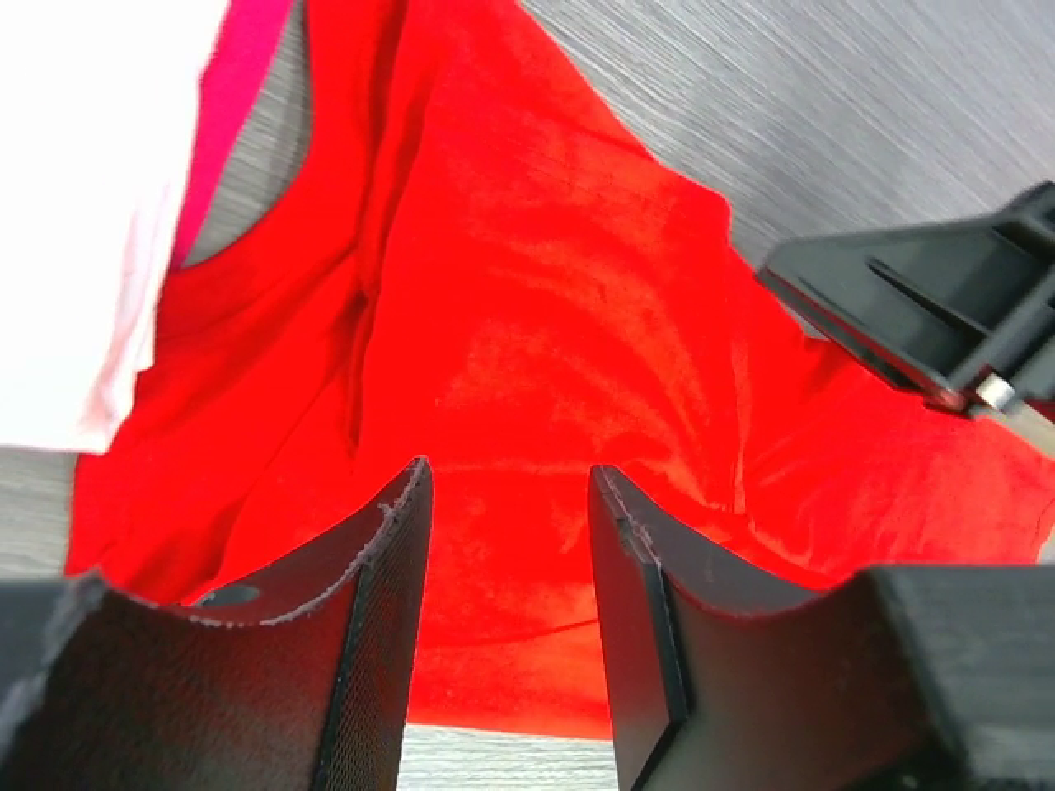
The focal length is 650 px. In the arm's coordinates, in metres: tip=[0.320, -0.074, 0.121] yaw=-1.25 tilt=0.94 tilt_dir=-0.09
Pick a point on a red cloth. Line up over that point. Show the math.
Red cloth: pixel (482, 287)
Going straight down, the gripper lands at: (386, 438)
Offset right in the image ≈ 0.035 m
Offset up in the image ≈ 0.056 m
Image right, in the arm's axes = (cos(yaw), sin(yaw)) = (cos(-1.25), sin(-1.25)) = (0.315, -0.949)
Image up, in the arm's axes = (-sin(yaw), cos(yaw)) = (0.949, 0.315)
Move = offset right · image right + offset up · image up = 0.035 · (0.315, -0.949) + 0.056 · (0.949, 0.315) = (0.064, -0.016) m
New position = tip + move = (0.320, -0.074) + (0.064, -0.016) = (0.384, -0.090) m
Distance to move = √(0.064² + (-0.016)²) = 0.066 m
Lined up to begin with (within 0.02 m)? 0.066 ≥ 0.02, so no
